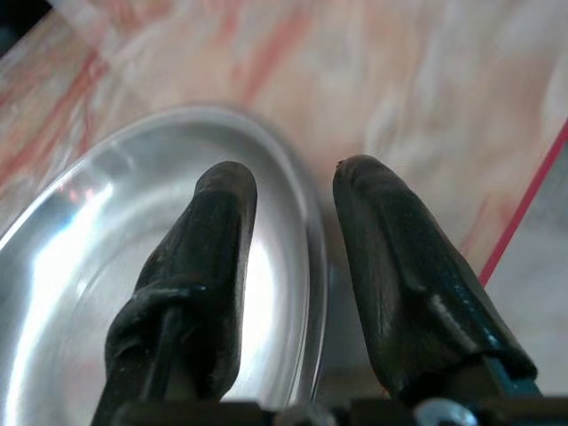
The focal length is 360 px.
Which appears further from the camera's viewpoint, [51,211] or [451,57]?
[51,211]

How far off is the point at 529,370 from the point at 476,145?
0.319 ft

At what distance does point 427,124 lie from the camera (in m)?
0.152

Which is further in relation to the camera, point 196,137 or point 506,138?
point 196,137

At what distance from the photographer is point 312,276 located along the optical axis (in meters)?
0.115

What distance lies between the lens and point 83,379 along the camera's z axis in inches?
6.48

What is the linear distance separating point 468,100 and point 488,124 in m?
0.016

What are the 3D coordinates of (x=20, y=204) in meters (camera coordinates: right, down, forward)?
(-0.196, -0.003, 0.267)

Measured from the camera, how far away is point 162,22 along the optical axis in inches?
14.18

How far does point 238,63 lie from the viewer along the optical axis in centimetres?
24.6

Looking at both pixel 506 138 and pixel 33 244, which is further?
pixel 33 244

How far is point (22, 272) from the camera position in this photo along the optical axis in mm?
197

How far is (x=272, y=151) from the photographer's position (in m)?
0.149

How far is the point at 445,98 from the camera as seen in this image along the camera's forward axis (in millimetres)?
155

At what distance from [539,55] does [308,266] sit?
129mm

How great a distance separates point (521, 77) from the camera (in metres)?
0.144

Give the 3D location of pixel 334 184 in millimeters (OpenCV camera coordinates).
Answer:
(14, -7, 100)

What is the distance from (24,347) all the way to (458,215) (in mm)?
216

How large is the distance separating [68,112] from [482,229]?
37.1 cm

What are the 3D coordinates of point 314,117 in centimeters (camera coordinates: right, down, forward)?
(1.6, -4.6, 18.1)

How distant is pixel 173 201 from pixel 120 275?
4.6 centimetres
